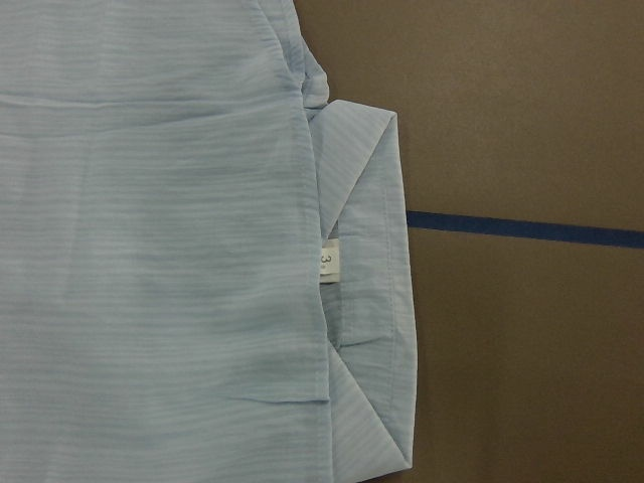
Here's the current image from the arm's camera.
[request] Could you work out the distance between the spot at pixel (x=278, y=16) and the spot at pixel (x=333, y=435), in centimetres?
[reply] About 25.9 cm, straight-line.
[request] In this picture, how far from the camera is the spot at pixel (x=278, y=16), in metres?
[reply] About 0.302 m from the camera.
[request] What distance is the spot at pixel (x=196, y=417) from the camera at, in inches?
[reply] It's 10.2 in away.
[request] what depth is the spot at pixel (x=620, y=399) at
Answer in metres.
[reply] It's about 0.249 m away.
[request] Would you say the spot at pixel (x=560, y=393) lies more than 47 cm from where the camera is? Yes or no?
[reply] No
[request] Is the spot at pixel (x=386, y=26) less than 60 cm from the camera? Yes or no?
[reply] Yes
